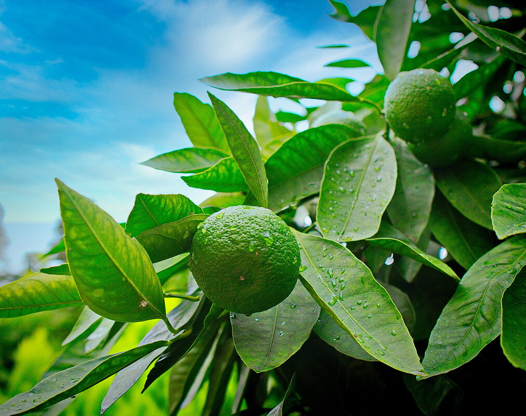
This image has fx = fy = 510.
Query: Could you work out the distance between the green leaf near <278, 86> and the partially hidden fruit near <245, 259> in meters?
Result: 0.144 meters
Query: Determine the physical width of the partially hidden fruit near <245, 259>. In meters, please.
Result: 0.056 meters
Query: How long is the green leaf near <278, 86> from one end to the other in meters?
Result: 0.114 meters
